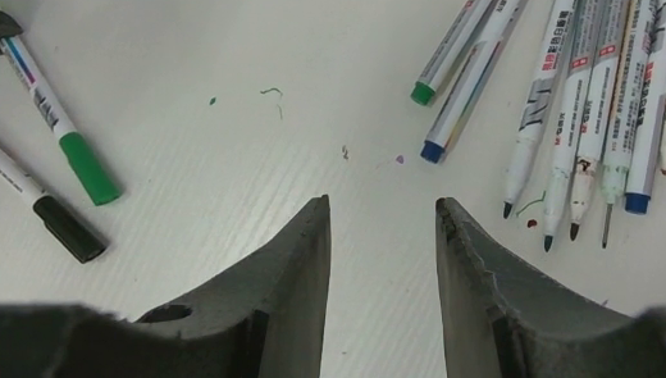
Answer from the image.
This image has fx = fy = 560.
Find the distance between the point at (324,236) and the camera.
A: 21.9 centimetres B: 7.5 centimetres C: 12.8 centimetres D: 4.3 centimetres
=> C
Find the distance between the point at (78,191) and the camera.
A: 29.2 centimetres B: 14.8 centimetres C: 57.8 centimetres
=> A
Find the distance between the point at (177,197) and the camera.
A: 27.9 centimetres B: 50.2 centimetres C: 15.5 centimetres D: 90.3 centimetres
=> A
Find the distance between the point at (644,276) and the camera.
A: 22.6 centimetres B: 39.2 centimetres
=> A
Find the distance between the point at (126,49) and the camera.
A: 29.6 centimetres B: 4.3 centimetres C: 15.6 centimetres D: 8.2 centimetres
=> A
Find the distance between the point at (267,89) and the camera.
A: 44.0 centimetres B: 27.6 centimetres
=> B
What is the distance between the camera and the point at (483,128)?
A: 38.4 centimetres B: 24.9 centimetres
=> B
